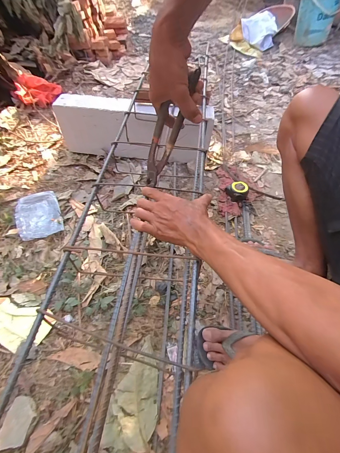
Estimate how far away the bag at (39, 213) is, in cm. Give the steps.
Opposite edges: (15, 221), (60, 209)
Actual size: about 15.9 cm
Apparent size = sqrt((60 - 15)^2 + (221 - 209)^2) = 47 px
Focal length: about 230 px
Distance from the camera = focal length * actual size / apparent size = 230 * 15.9 / 47 = 77.8 cm
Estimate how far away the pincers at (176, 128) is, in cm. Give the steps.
Opposite edges: (197, 67), (152, 187)
Actual size: about 24.2 cm
Apparent size = sqrt((197 - 152)^2 + (187 - 67)^2) = 128 px
Distance from the camera = focal length * actual size / apparent size = 230 * 24.2 / 128 = 43.5 cm
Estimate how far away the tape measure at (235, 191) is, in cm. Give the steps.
Opposite edges: (225, 191), (249, 191)
Actual size: about 8.9 cm
Apparent size = 249 - 225 = 24 px
Distance from the camera = focal length * actual size / apparent size = 230 * 8.9 / 24 = 85.3 cm
